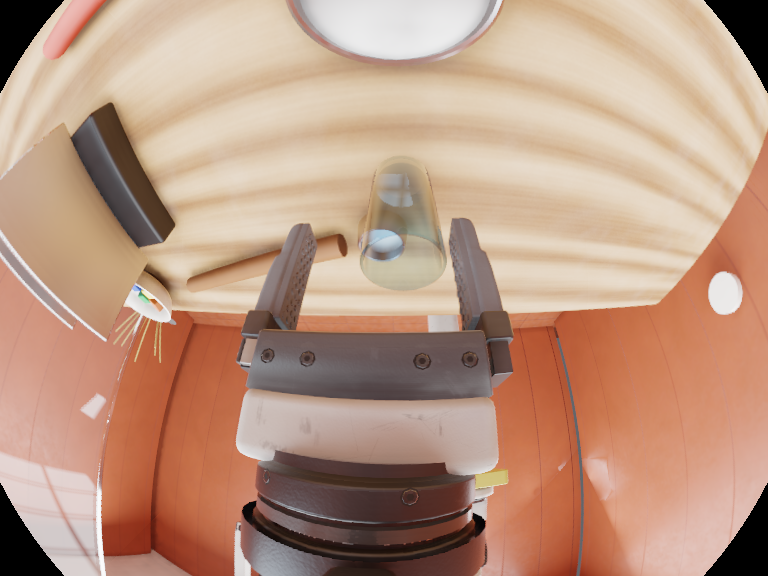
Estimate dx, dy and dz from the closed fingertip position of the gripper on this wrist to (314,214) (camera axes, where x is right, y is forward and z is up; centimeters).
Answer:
(-4.7, 4.6, 2.3)

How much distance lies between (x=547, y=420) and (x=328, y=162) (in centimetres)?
208.8

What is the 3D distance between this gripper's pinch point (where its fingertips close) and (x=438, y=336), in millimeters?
73

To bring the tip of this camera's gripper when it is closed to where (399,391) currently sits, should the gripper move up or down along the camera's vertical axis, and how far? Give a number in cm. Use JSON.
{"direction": "down", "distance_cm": 5.4}

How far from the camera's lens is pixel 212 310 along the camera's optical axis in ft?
0.962

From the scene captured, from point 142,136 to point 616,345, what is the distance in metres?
1.891

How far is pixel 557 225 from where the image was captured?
6.55 inches

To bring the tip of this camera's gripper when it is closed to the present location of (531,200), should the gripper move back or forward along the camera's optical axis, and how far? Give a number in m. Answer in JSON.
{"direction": "forward", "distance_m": 0.025}

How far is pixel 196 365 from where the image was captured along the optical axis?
74.71 inches

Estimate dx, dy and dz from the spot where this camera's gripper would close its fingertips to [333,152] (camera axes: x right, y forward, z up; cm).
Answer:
(-2.8, 0.8, 5.1)

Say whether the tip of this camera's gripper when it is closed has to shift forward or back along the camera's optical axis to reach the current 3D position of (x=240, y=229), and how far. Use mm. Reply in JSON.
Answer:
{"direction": "forward", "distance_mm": 56}

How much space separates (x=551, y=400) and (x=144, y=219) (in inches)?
87.42

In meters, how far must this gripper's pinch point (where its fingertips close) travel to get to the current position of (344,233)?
0.067

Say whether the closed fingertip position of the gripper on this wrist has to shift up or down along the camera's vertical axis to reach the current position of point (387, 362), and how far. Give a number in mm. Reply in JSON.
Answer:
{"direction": "down", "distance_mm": 48}

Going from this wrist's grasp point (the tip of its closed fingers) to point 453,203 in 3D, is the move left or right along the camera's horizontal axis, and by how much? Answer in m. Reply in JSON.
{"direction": "right", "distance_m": 0.048}

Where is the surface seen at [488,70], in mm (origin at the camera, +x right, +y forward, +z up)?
(53, 90, 109)

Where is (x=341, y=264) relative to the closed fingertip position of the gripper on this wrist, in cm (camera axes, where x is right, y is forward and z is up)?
(-3.4, 8.8, -0.9)

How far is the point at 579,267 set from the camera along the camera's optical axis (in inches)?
7.92

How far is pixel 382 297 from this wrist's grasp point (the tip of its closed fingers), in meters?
0.130

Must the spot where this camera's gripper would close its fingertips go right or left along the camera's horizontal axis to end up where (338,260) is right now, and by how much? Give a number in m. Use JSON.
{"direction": "left", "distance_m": 0.036}
